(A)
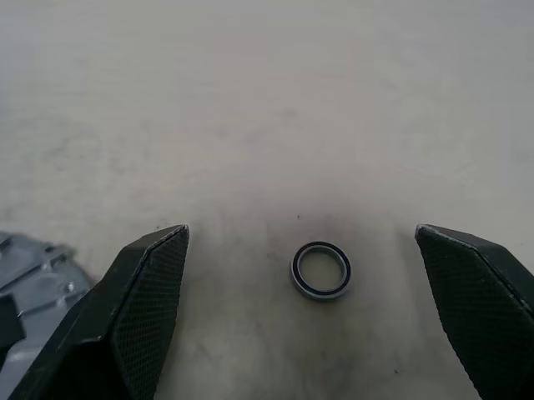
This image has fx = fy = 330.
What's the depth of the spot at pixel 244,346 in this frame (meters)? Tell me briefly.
Depth: 0.095m.

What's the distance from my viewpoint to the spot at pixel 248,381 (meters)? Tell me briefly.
0.089m or so.

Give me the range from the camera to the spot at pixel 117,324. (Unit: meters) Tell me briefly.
The camera is 0.058m from the spot at pixel 117,324.

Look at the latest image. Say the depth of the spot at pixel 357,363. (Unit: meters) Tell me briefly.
Somewhere near 0.095m.

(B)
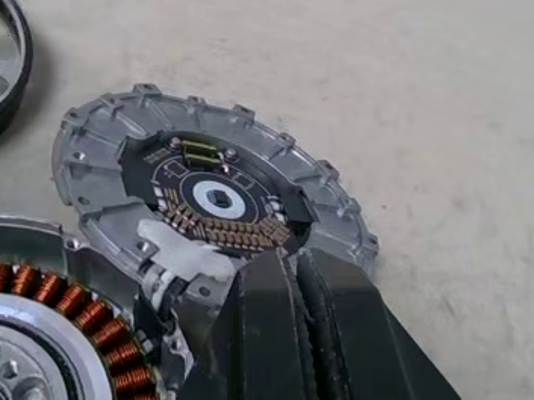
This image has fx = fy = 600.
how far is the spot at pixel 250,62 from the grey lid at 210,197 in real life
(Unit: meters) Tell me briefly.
My estimate is 0.085m.

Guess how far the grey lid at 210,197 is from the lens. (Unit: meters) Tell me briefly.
Its depth is about 0.157m.

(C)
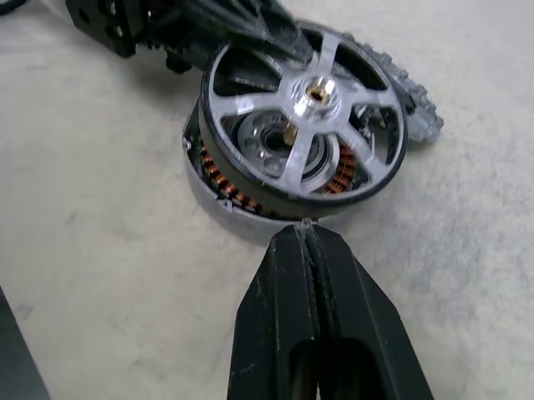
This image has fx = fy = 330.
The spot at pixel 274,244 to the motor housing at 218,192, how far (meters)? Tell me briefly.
Best guess: 0.064m.

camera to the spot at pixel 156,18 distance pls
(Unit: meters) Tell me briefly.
The spot at pixel 156,18 sits about 0.137m away.

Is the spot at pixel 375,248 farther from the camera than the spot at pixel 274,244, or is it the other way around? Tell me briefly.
The spot at pixel 375,248.

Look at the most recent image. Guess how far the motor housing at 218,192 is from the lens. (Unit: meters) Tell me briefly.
0.139m, roughly.

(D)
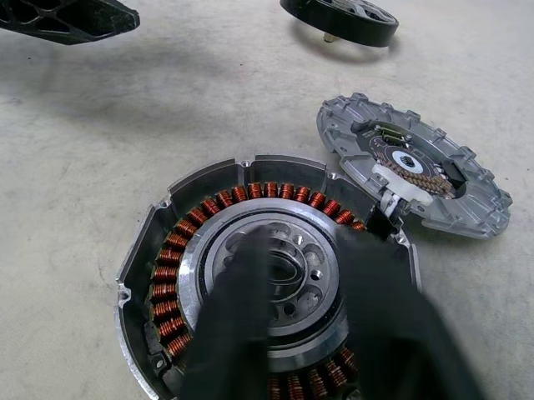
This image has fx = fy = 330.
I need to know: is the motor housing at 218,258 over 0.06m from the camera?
Yes.

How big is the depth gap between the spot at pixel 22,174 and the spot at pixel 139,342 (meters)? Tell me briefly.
About 0.051m.

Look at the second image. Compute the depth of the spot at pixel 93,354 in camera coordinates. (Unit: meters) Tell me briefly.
Around 0.116m.

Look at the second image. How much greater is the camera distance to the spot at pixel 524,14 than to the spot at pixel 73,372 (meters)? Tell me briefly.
It's 0.175m deeper.

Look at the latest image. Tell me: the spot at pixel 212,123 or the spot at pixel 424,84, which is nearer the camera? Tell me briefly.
It looks like the spot at pixel 212,123 is nearer.

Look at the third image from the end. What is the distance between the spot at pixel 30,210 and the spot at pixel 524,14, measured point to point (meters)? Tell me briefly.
Just about 0.242m.

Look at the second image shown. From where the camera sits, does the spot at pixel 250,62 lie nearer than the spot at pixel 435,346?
No.

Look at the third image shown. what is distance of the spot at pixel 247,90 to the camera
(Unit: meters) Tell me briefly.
Somewhere near 0.143m.

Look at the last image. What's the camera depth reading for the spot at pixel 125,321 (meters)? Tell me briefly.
I'd estimate 0.094m.

